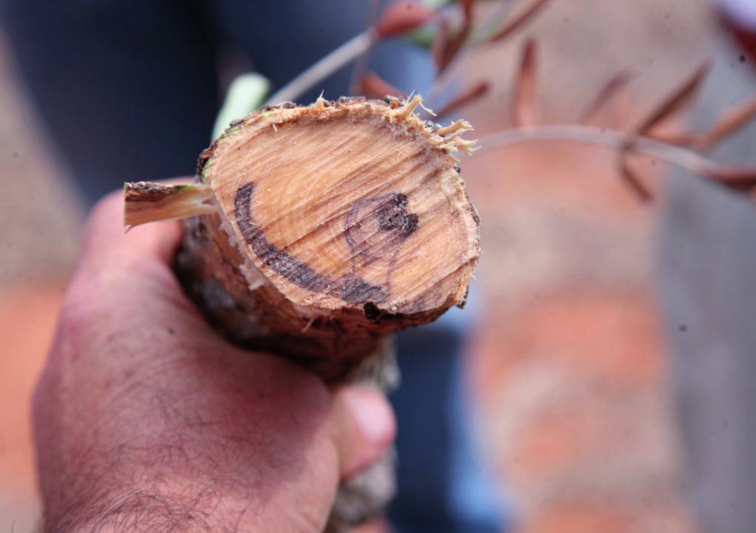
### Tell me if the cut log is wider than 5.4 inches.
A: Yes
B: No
B

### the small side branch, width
0.4 inches

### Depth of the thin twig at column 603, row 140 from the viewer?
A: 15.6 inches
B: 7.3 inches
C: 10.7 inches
A

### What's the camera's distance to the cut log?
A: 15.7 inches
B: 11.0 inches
B

